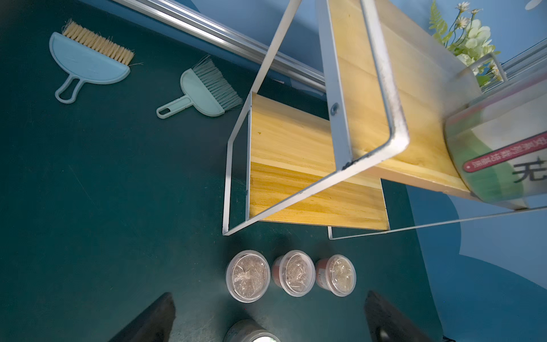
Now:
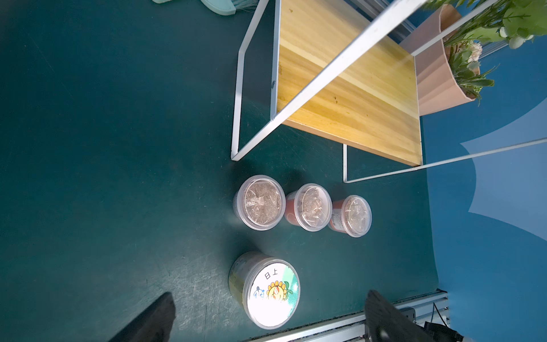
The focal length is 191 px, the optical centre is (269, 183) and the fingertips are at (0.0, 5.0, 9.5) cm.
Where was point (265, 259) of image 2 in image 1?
[252, 332]
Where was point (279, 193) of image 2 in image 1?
[264, 264]
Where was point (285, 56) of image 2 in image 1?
[255, 169]
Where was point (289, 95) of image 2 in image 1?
[260, 199]
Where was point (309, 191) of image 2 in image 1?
[293, 258]
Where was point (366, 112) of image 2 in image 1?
[329, 195]
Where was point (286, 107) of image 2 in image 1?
[254, 217]
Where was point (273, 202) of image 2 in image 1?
[258, 274]
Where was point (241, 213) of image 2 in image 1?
[230, 288]
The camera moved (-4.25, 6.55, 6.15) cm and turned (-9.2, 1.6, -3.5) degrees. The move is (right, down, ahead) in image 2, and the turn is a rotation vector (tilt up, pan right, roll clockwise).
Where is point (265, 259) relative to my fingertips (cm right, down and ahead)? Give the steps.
Same point in image 1: (252, 332)
Lens distortion: small, but non-square pixels can throw off triangulation
Estimated depth ~ 26.5 cm
Right of the camera ~ -0.6 cm
Down from the camera ~ 9.7 cm
Offset = (right, down, depth) - fingertips = (-0.6, 9.7, 26.5) - (0.0, 5.0, 9.5) = (-0.6, 4.7, 17.0) cm
Would the fingertips close on that exact spot? no
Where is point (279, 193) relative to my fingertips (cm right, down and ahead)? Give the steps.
Same point in image 1: (264, 264)
Lens distortion: small, but non-square pixels can throw off triangulation
Estimated depth ~ 30.3 cm
Right of the camera ~ 1.6 cm
Down from the camera ~ 1.4 cm
Offset = (right, down, depth) - fingertips = (1.6, 1.4, 30.3) - (0.0, 5.0, 9.5) = (1.6, -3.6, 20.8) cm
Would the fingertips close on that exact spot? no
